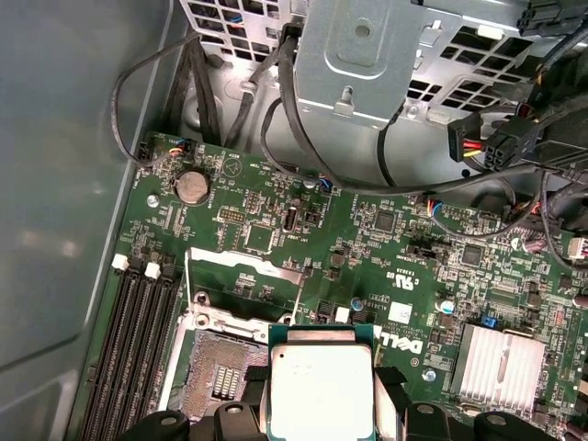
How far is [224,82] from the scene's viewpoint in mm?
252

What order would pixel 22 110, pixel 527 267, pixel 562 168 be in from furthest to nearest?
1. pixel 527 267
2. pixel 562 168
3. pixel 22 110

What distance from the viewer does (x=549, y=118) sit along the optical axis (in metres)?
0.148

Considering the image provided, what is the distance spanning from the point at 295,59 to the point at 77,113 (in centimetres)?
10.6

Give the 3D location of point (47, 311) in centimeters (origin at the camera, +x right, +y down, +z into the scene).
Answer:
(-12.7, 4.5, 18.5)

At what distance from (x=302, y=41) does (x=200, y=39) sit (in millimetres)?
109

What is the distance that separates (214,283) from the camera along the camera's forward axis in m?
0.229

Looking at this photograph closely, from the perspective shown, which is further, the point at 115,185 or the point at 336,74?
the point at 115,185

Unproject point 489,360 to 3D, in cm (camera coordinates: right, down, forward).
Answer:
(11.6, 8.1, 21.4)

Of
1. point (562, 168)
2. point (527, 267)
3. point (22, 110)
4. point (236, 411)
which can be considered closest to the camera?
point (236, 411)

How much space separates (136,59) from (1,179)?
0.106 metres

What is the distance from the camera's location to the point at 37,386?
0.633 feet

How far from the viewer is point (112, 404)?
22.6 centimetres

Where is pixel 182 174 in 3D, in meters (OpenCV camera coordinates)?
(-0.070, -0.032, 0.228)

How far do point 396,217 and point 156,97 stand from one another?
174 mm

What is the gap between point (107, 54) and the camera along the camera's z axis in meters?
0.180

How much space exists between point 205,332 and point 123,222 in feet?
0.287

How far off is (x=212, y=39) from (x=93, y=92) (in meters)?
0.086

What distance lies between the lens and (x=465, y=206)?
229mm

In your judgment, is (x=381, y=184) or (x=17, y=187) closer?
(x=17, y=187)

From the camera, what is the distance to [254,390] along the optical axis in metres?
0.130

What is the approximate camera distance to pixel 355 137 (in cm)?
24.6

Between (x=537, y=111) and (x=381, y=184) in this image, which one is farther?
(x=381, y=184)
